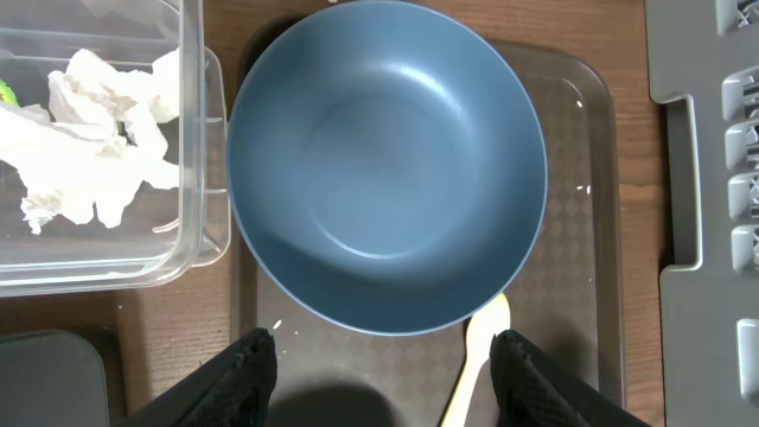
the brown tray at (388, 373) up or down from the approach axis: down
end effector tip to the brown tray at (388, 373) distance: 190 millimeters
